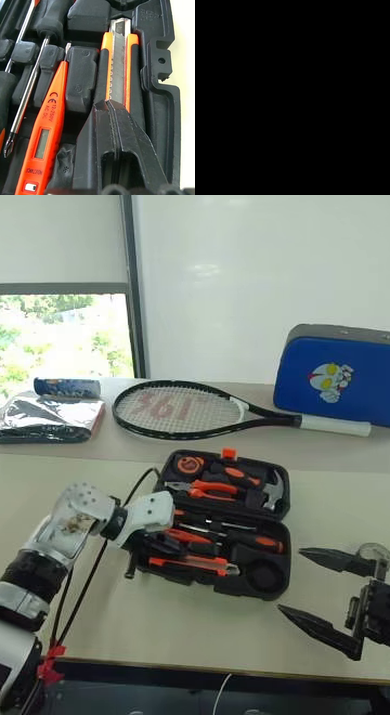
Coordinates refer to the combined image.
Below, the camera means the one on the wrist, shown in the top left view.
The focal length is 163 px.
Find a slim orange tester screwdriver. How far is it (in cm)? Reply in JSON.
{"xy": [46, 133], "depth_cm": 9.5}
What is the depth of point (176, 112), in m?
0.094
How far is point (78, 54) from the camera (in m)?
0.115
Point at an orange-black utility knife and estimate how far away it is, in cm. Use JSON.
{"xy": [120, 68], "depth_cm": 11.3}
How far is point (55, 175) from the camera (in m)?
0.087
